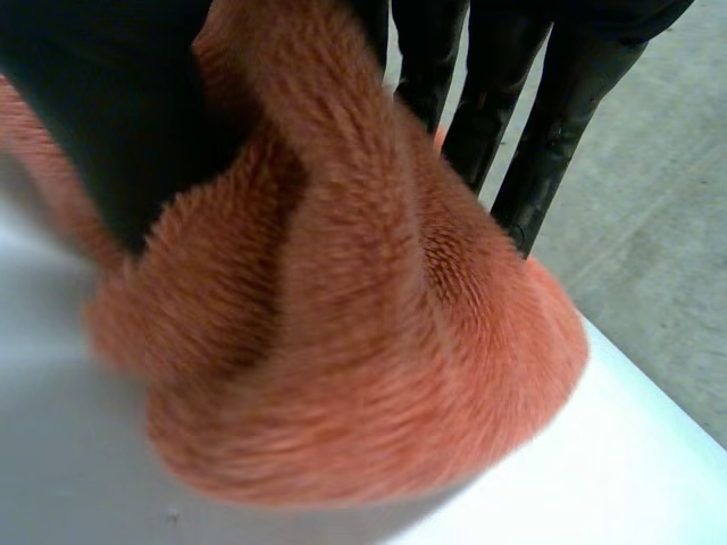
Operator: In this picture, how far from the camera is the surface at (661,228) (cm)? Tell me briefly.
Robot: Close to 53.4 centimetres.
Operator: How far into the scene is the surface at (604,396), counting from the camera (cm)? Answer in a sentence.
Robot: The depth is 32.4 centimetres.
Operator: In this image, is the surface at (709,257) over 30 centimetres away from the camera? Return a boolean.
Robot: true
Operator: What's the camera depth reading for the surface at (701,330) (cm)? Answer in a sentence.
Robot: It's roughly 50.5 centimetres from the lens.
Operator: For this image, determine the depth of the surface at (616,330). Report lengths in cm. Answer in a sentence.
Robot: I'd say 55.6 centimetres.
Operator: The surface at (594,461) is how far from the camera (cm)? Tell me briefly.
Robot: About 22.2 centimetres.
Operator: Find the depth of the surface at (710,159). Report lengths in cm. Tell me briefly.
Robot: Roughly 51.0 centimetres from the viewpoint.
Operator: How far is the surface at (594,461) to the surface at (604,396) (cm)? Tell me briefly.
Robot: About 12.0 centimetres.
